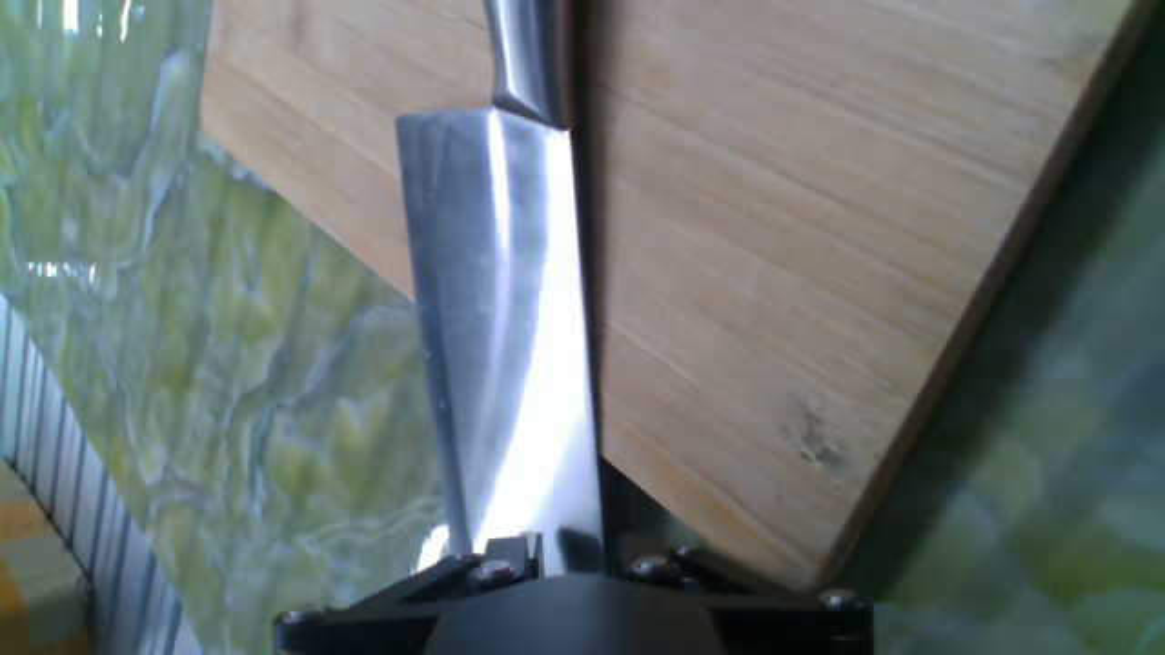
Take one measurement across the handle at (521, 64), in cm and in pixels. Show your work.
Real size ≈ 2.0 cm
Endpoints: (495, 65), (570, 63)
Size in the image = √((570 − 495)² + (65 − 63)²) = 75 px
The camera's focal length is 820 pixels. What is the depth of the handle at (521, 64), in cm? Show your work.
Depth = focal length × real size ÷ size in the image = 820 × 2.0 ÷ 75 = 21.9 cm
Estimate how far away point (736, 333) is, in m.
0.209
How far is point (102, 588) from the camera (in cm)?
60.4
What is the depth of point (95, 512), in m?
0.598
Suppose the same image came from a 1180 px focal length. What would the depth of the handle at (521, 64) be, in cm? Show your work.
Depth = focal length × real size ÷ size in the image = 1180 × 2.0 ÷ 75 = 31.5 cm
